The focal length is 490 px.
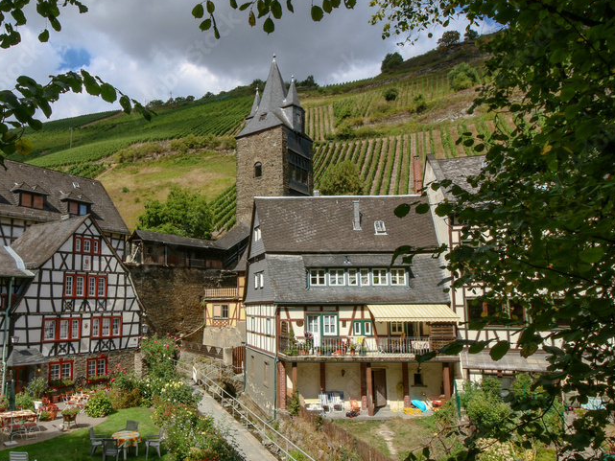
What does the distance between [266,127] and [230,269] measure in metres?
13.8

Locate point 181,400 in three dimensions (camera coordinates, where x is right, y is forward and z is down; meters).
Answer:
(-4.43, 16.36, 5.98)

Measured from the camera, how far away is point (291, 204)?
25787mm

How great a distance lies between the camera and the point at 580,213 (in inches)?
136

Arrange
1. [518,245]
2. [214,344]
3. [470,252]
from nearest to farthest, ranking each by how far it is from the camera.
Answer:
[470,252] → [518,245] → [214,344]

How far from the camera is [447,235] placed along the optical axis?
23363mm

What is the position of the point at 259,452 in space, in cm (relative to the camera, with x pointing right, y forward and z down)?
(-153, 1493, 705)

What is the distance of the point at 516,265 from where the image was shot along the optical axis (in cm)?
345

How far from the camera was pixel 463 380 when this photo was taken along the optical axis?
21.2 m

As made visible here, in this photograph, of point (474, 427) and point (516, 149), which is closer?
point (474, 427)

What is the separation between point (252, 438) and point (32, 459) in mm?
7261

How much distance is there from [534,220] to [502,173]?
1949 millimetres

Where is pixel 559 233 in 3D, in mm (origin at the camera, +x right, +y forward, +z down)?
(2581, 5489, 48)

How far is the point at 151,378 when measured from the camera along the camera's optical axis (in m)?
19.8

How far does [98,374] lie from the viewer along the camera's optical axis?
21.9 m

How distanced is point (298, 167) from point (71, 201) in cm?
2032

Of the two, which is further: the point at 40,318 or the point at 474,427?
the point at 40,318

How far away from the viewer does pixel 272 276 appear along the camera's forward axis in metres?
22.2

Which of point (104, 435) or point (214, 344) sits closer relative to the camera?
point (104, 435)

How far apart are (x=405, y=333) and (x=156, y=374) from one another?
36.1 feet

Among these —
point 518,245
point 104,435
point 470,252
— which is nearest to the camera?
point 470,252

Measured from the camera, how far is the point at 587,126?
9.12 feet

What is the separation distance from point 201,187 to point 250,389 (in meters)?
49.1
